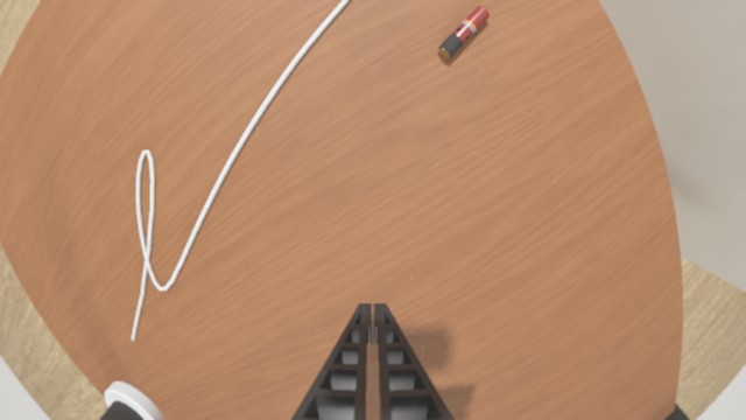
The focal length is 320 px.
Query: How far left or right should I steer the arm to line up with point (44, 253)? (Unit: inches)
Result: 15.1 inches to the left
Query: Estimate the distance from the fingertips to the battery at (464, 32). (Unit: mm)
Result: 179 millimetres
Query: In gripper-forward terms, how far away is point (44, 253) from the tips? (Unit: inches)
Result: 2.3 inches
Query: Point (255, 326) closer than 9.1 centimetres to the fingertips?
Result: Nope
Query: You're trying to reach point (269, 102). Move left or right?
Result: Left
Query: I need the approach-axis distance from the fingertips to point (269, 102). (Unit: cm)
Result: 6.2 centimetres
